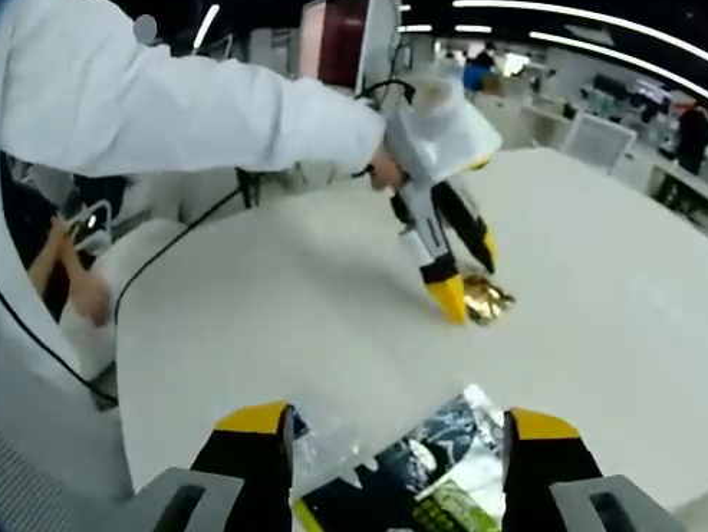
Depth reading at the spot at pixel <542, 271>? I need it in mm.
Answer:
From the viewpoint of this photo, the spot at pixel <542, 271> is 321 millimeters away.
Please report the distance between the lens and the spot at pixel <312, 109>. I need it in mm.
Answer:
The photo places the spot at pixel <312, 109> at a depth of 213 millimeters.
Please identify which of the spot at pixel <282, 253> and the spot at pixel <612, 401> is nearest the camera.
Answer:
The nearer to the camera, of the spot at pixel <282, 253> and the spot at pixel <612, 401>, is the spot at pixel <612, 401>.
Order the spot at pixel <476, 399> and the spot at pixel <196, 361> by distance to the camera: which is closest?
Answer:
Looking at the spot at pixel <476, 399> and the spot at pixel <196, 361>, what sits nearer the lens is the spot at pixel <476, 399>.
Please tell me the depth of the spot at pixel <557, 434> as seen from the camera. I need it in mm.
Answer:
The spot at pixel <557, 434> appears at a camera distance of 70 millimeters.
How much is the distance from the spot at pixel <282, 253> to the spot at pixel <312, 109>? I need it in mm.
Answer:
The Euclidean distance from the spot at pixel <282, 253> to the spot at pixel <312, 109> measures 190 millimeters.
